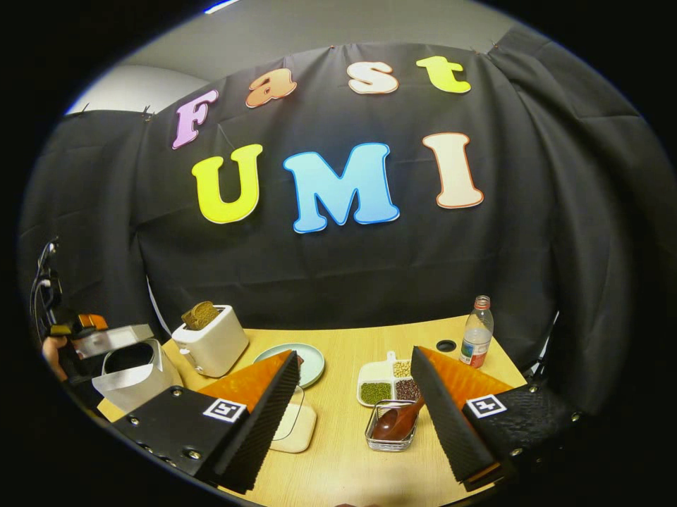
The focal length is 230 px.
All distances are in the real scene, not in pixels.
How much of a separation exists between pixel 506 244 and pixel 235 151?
104.2 centimetres

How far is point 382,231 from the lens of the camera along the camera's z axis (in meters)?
0.703

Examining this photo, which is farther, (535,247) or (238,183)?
(238,183)

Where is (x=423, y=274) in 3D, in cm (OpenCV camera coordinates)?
(28.0, 7.7, 70.8)

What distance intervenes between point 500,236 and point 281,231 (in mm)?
752

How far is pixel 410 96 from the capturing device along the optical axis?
599mm

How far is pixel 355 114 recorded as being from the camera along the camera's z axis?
25.21 inches

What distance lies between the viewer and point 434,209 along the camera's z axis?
0.665 meters

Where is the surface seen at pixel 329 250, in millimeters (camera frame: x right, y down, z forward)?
(-29, -12, 739)

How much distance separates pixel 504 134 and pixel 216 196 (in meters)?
1.097

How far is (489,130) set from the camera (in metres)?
0.565

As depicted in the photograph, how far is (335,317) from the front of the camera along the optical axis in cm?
78.3

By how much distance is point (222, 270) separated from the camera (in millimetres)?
802

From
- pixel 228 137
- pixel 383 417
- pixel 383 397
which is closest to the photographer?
pixel 383 417

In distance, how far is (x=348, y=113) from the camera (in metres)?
0.642

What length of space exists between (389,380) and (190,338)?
1.614 feet

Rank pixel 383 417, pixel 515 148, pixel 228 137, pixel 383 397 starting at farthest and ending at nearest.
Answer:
pixel 228 137 > pixel 515 148 > pixel 383 397 > pixel 383 417

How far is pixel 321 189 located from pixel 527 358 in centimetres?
106.9

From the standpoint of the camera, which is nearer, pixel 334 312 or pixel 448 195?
pixel 448 195

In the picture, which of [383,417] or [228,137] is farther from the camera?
[228,137]

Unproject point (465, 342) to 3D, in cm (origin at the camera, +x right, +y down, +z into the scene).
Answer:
(25.3, 20.4, 37.2)

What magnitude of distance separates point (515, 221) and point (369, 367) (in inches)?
27.25

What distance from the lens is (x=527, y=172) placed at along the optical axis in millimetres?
527
